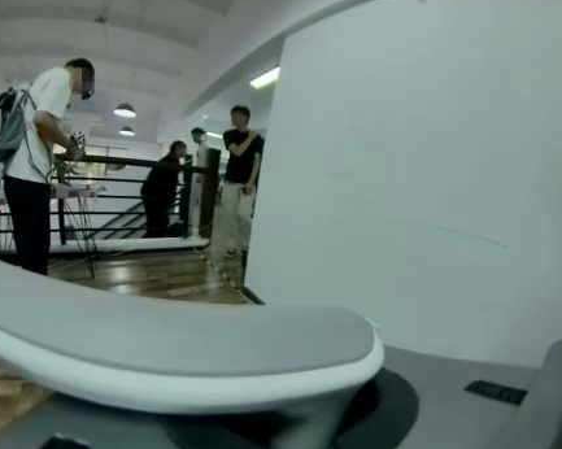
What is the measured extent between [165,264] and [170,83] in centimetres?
472.3

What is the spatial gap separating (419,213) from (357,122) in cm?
49.3

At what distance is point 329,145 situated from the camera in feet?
3.071

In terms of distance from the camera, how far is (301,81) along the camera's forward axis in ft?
3.515

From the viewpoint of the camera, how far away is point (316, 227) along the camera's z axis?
0.992m

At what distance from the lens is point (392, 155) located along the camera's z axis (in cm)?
70.7

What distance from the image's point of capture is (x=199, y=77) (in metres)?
2.523

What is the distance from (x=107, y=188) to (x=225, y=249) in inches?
59.08

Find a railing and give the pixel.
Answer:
(129, 165)

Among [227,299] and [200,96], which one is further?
[200,96]

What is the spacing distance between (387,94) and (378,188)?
0.428 m

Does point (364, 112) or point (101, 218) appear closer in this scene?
point (364, 112)

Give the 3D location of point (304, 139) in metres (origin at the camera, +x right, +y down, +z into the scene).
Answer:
(0.131, -0.483, 1.058)

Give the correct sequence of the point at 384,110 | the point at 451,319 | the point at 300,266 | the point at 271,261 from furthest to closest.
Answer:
the point at 271,261, the point at 300,266, the point at 384,110, the point at 451,319

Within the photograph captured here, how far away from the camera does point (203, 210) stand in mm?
2298

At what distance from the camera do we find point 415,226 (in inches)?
25.23

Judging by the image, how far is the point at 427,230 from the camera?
1.993ft

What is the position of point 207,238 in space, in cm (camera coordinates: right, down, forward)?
(-93.9, 16.9, 239.2)
